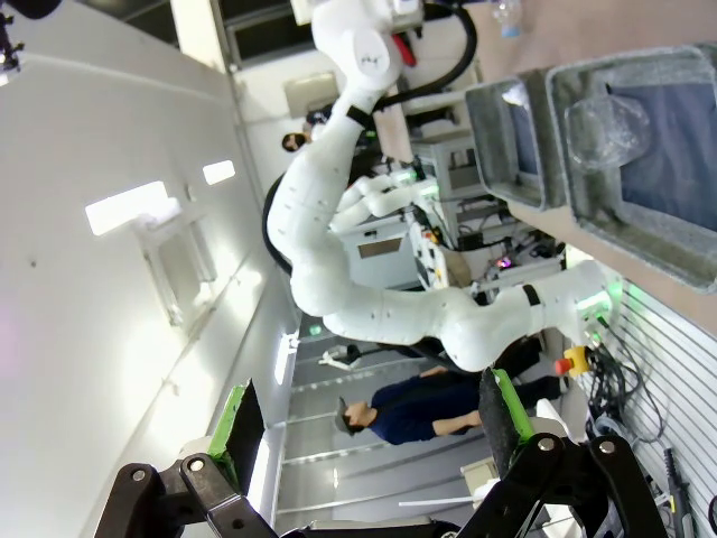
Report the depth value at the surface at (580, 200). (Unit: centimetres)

50.0 centimetres

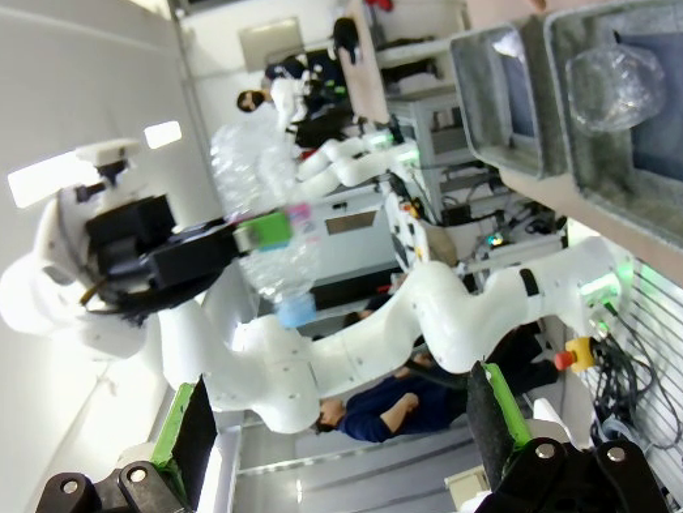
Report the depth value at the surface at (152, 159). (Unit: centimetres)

379.7 centimetres

